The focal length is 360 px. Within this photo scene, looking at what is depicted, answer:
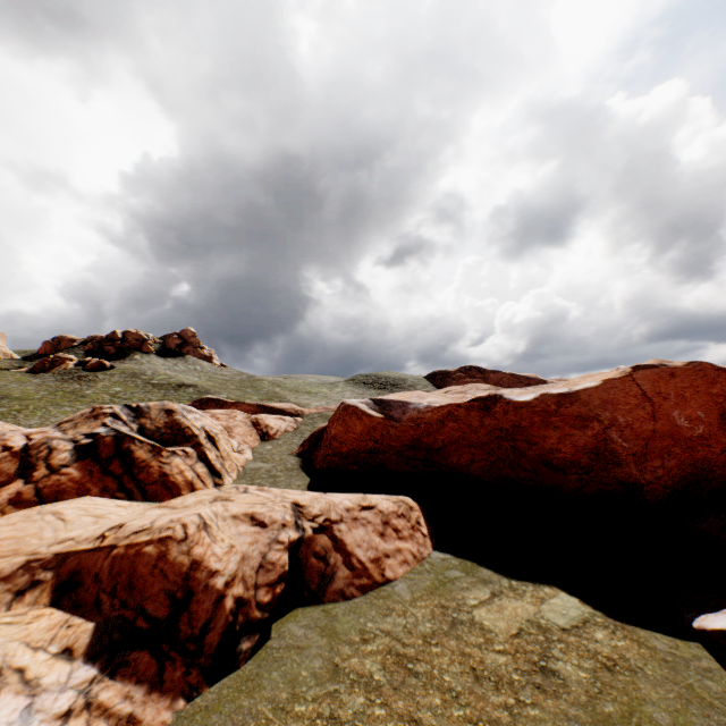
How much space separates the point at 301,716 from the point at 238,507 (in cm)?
705

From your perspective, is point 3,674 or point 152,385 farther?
point 152,385

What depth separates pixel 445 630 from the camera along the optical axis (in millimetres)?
12945

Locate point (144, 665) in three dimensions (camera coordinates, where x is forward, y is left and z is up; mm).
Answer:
(9719, 5846, -8094)

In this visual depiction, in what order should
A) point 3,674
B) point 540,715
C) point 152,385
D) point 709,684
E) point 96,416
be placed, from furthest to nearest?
point 152,385 → point 96,416 → point 709,684 → point 540,715 → point 3,674

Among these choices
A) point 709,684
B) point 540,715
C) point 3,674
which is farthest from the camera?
point 709,684

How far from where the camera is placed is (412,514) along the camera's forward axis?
19.1 m

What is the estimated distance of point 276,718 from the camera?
30.9ft

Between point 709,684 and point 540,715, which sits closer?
point 540,715

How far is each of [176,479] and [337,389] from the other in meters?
45.7

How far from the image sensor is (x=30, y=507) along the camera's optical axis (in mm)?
16750

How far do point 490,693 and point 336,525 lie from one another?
7939mm

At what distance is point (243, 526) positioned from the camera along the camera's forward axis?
13758 millimetres

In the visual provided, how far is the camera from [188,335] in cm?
7856

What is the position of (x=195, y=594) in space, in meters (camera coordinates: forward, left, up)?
(11.12, 5.12, -7.10)

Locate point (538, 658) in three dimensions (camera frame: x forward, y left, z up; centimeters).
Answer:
(1183, -571, -963)

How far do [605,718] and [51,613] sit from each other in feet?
51.6

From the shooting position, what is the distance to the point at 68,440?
20.0 metres

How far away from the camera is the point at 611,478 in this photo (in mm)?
22625

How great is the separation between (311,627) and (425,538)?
756 centimetres

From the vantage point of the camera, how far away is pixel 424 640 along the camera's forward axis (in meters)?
12.5

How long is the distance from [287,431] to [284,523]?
25.0 m

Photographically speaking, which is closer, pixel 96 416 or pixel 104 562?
pixel 104 562
